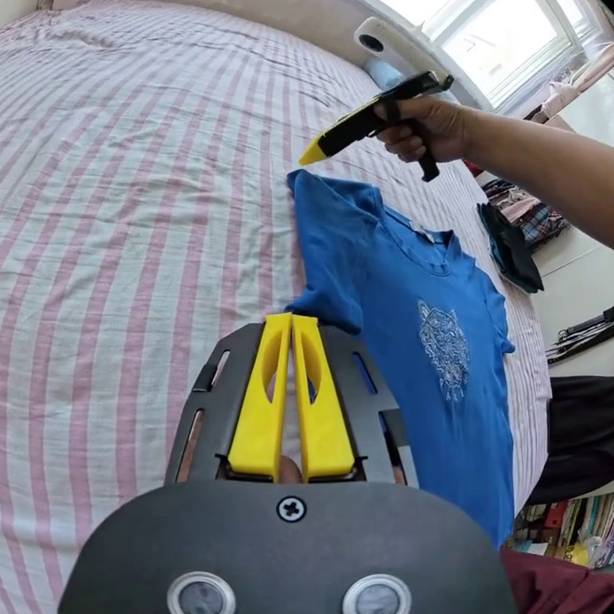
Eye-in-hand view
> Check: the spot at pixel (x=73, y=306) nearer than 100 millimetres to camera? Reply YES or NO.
NO
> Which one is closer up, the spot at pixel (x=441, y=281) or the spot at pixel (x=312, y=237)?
The spot at pixel (x=312, y=237) is nearer.
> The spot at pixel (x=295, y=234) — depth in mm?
That's 555 millimetres.
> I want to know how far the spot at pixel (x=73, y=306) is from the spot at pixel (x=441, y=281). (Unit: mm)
approx 984 millimetres
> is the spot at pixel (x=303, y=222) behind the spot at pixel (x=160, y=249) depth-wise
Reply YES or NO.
YES
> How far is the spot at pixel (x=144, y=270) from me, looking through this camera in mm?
I'd say 356 millimetres.
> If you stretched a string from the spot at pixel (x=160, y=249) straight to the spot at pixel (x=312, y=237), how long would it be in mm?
I get 307 millimetres.
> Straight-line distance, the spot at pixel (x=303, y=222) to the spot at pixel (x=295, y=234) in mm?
Approximately 34 millimetres.
